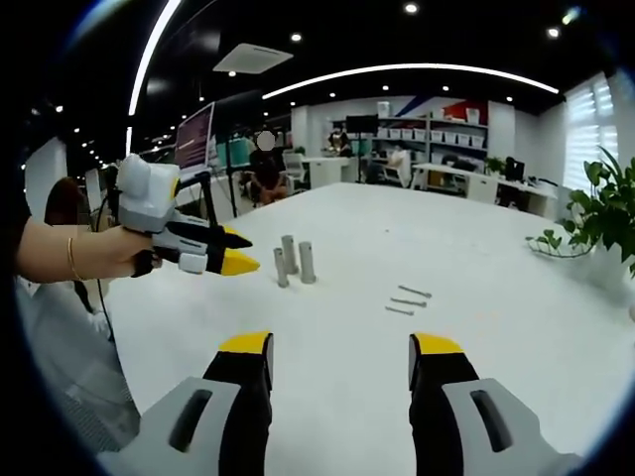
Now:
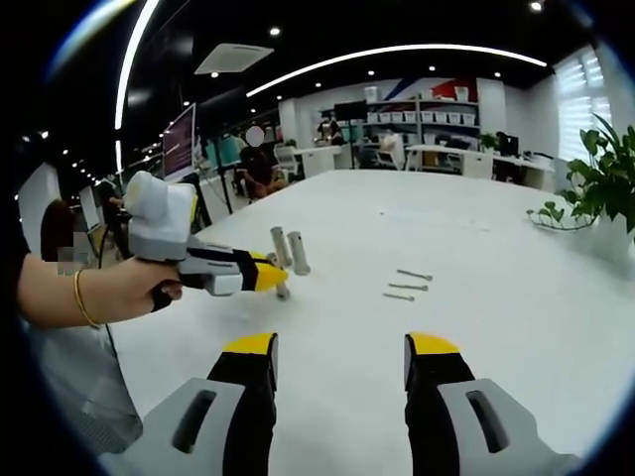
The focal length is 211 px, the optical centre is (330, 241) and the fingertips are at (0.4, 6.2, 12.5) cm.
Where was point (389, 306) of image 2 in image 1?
[389, 319]
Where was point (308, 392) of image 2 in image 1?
[306, 396]
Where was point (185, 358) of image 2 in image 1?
[180, 355]
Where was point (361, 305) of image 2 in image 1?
[363, 316]
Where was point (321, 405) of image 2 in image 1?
[319, 409]
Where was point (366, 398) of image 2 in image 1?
[365, 405]
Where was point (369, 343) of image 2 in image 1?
[369, 352]
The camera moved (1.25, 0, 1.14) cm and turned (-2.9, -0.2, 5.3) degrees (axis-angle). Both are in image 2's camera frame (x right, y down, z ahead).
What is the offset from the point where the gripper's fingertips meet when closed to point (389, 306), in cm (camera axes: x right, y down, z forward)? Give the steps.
Match in image 1: (389, 319)
Lens distortion: small
With the camera's turn undone = (389, 319) rotated by (2.9, 0.2, -5.3) degrees = (395, 301)
Shift in x = 395 - 389 = 6 px, too small to triangulate
Depth by eye: about 23.8 cm
Right of the camera: about 7.1 cm
Down from the camera: about 7.8 cm
From the fingertips = (right, down, depth) - fingertips = (7.1, 7.8, 23.8) - (0.4, 6.2, 12.5) = (6.7, 1.6, 11.3) cm
If I closed now, would that point be between the fingertips? no
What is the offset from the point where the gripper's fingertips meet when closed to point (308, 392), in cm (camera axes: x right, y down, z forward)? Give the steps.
Match in image 1: (306, 396)
Lens distortion: too large to triangulate
Depth by eye: about 15.3 cm
Right of the camera: about -2.0 cm
Down from the camera: about 13.5 cm
From the fingertips = (right, down, depth) - fingertips = (-2.0, 13.5, 15.3) - (0.4, 6.2, 12.5) = (-2.4, 7.3, 2.8) cm
If I closed now, would that point be between the fingertips? no
